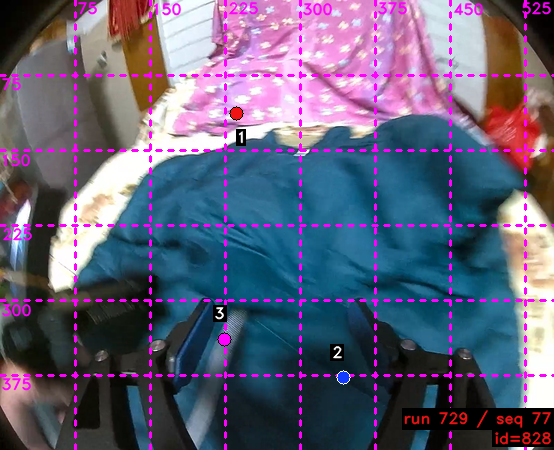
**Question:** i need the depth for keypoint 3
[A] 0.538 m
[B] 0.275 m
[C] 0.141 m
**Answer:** C

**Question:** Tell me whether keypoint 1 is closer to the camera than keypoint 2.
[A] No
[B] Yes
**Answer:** A

